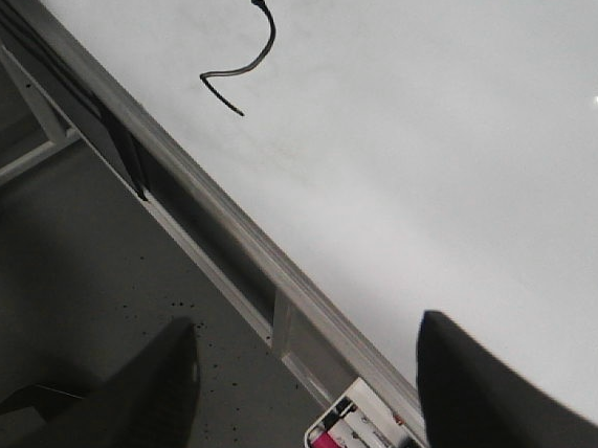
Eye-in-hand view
Depth estimate for point 422,204, please.
255 mm
Depth estimate for point 491,390, please.
80 mm
Depth estimate for point 570,201, please.
215 mm
Depth estimate for point 175,71, please.
331 mm
